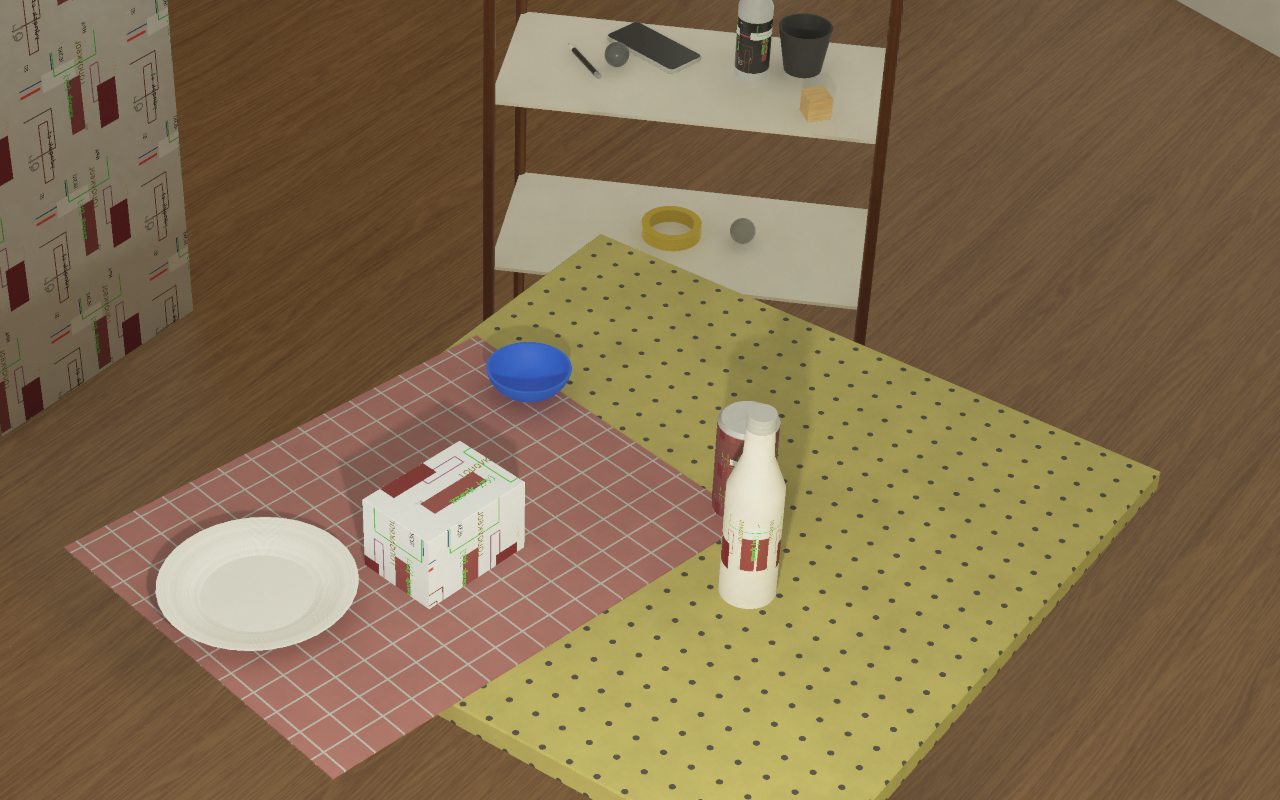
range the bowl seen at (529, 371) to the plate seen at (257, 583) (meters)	0.46
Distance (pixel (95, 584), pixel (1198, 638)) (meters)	1.73
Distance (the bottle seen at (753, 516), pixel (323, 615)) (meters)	0.44
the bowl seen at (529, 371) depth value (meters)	2.89
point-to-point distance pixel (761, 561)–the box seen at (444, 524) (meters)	0.32
